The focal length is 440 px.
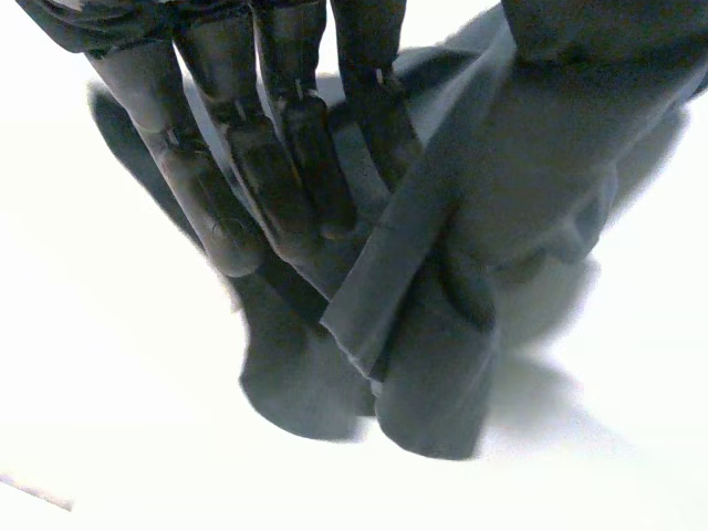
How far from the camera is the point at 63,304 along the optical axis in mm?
586

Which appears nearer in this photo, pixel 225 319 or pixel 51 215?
pixel 51 215

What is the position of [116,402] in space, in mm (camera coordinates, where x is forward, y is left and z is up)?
(627, 347, -194)

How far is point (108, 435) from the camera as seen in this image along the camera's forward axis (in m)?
0.63

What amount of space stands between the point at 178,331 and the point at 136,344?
6.0cm

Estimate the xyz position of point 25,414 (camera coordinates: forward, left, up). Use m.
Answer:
(0.584, 0.447, -0.197)

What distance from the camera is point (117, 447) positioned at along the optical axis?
630 mm

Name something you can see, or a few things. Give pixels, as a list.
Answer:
- cloth (476, 243)

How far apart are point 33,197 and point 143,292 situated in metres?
0.18

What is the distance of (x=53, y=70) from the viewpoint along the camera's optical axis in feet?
1.80

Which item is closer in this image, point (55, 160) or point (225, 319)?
point (55, 160)

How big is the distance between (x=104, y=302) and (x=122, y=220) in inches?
4.64

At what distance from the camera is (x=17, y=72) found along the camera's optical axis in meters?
0.54

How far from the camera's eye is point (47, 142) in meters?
0.56

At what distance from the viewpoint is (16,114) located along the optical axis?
540mm

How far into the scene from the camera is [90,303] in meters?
0.60

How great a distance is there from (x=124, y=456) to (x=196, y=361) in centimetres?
14.9
